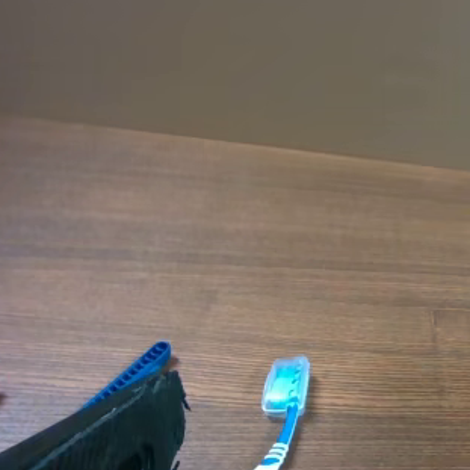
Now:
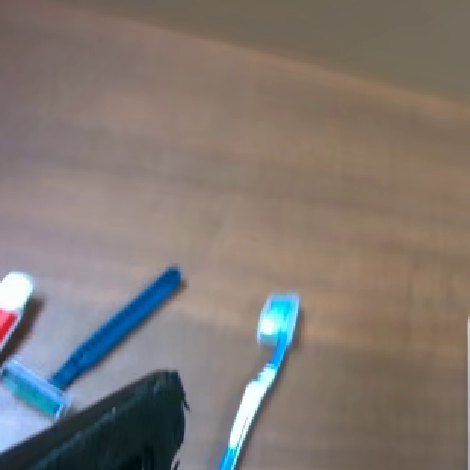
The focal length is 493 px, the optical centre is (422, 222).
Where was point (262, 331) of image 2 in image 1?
[268, 401]
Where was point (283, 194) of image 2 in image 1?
[282, 262]
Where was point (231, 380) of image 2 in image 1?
[235, 463]
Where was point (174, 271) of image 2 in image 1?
[162, 345]
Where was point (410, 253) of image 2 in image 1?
[428, 306]
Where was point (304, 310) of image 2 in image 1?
[316, 376]
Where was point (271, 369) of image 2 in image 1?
[282, 443]
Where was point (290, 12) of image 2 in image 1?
[276, 101]
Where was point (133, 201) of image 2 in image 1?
[117, 283]
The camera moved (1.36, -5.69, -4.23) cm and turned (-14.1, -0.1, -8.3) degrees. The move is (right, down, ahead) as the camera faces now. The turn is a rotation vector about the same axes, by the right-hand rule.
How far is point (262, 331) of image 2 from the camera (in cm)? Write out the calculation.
Same point in image 1: (268, 401)
Lens distortion: small
Without the rotation = (268, 401) rotated by (14.1, 0.1, 8.3) degrees = (262, 251)
Disparity in y = 251 - 331 = -80 px
Pixels from centre = 251 - 222 = 29 px
Depth = (focal length * move down - pixels from centre * move ahead) / disparity = (493 * (-5.69) - 29 * (-4.23)) / (-80) = (-2805.17 - (-122.67)) / (-80) = -2682.5 / (-80) = 33.5 cm
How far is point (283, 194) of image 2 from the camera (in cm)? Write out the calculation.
Same point in image 1: (282, 262)
Lens distortion: small
Without the rotation = (282, 262) rotated by (14.1, 0.1, 8.3) degrees = (285, 119)
Disparity in y = 119 - 194 = -75 px
Pixels from centre = 119 - 222 = -103 px
Depth = (focal length * move down - pixels from centre * move ahead) / disparity = (493 * (-5.69) - (-103) * (-4.23)) / (-75) = (-2805.17 - 435.69) / (-75) = -3240.86 / (-75) = 43.2 cm
